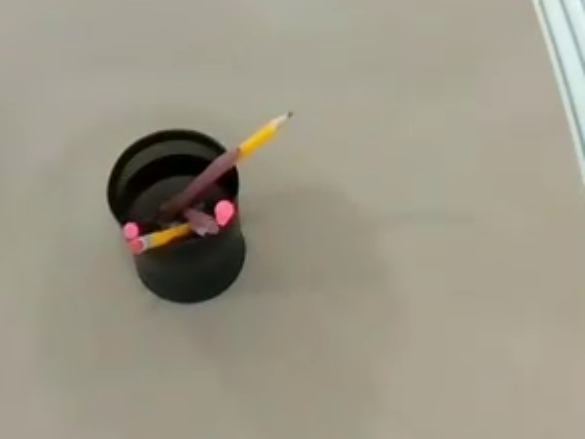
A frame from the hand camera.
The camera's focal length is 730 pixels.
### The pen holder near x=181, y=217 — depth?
43.6 cm

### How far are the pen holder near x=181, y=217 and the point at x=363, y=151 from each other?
19.5 cm

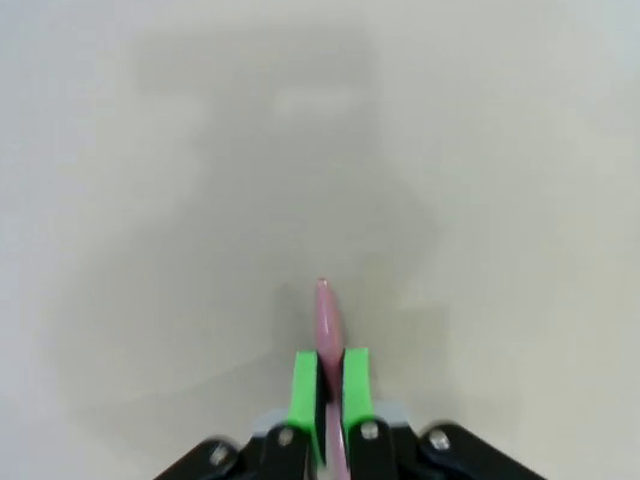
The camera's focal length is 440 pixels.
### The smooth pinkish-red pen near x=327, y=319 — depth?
15.1 cm

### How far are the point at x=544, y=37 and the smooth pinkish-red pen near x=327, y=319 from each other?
13.4 cm

